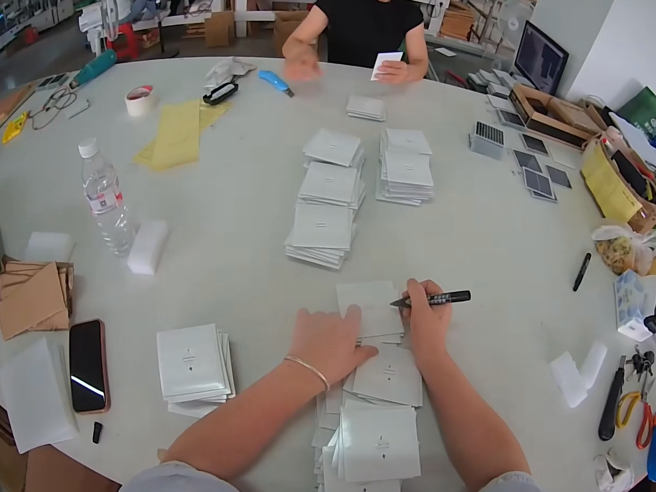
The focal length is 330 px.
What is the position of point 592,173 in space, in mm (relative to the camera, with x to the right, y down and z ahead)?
(737, -210, 694)

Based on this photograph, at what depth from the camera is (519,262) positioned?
56.5cm

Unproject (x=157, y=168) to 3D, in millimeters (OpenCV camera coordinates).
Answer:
(-391, -171, 660)

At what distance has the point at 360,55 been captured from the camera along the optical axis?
970 mm

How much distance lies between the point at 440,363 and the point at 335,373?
0.140 meters

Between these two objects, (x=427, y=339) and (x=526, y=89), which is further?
(x=526, y=89)

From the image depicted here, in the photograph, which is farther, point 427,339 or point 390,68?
point 390,68

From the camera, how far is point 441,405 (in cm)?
37.7

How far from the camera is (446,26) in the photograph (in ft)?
8.487

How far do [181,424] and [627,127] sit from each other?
155.8 centimetres

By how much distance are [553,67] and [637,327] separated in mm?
1160

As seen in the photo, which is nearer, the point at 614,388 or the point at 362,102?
the point at 614,388

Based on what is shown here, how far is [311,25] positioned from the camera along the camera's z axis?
91.6cm

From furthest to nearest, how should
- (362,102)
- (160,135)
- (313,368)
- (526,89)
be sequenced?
(526,89)
(362,102)
(160,135)
(313,368)

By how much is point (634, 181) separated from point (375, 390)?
79.3 centimetres

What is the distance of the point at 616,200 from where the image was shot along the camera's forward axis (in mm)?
604

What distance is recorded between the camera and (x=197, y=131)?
2.403ft

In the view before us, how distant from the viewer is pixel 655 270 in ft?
1.607

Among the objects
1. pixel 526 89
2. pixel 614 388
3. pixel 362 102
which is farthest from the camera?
pixel 526 89

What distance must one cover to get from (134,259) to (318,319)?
0.346 meters

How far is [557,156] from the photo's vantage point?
2.633 feet

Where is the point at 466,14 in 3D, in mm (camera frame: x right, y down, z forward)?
(1381, -2499, 2648)

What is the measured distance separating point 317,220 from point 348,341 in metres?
0.228
